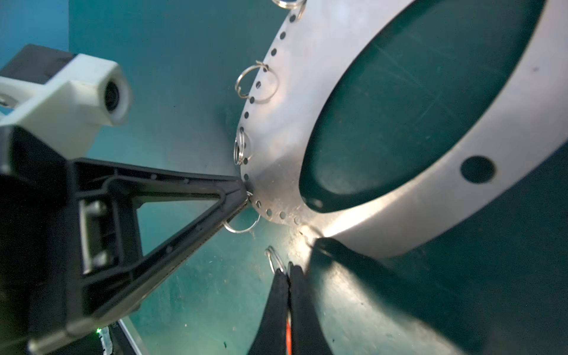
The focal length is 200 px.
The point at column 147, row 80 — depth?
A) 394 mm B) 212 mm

B

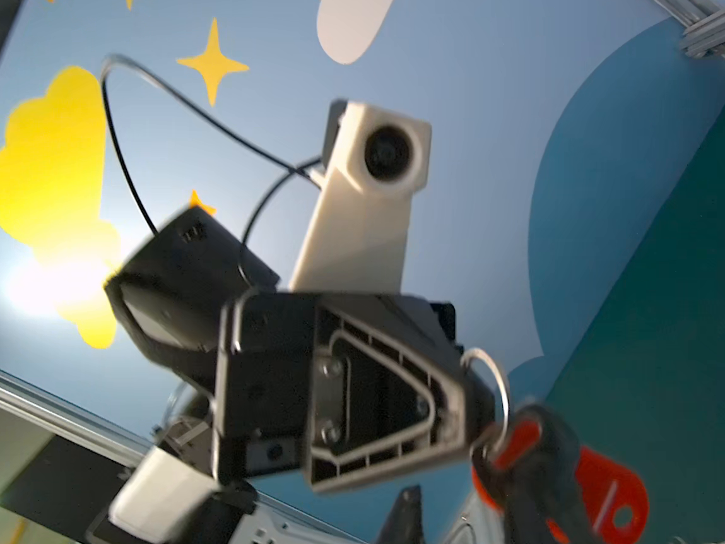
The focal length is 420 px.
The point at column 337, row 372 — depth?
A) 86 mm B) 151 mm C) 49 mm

B

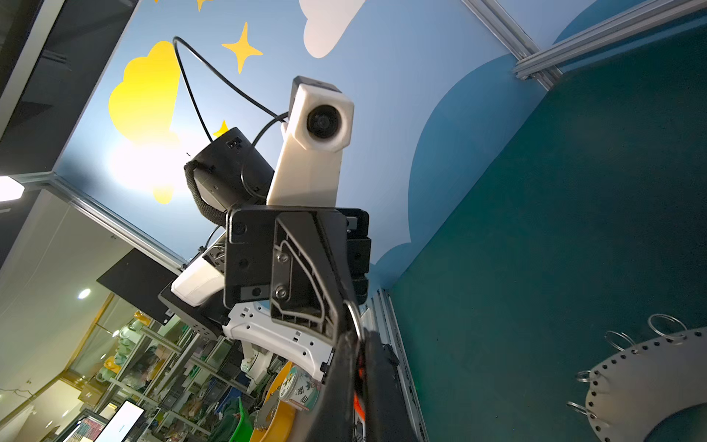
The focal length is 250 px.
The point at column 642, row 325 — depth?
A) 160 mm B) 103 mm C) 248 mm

C

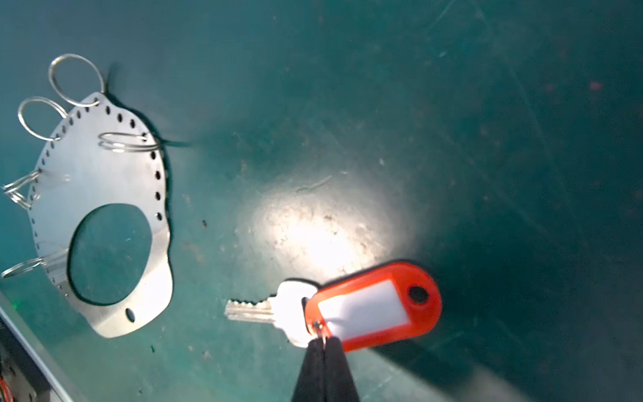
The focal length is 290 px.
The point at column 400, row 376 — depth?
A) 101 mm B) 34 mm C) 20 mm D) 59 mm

A

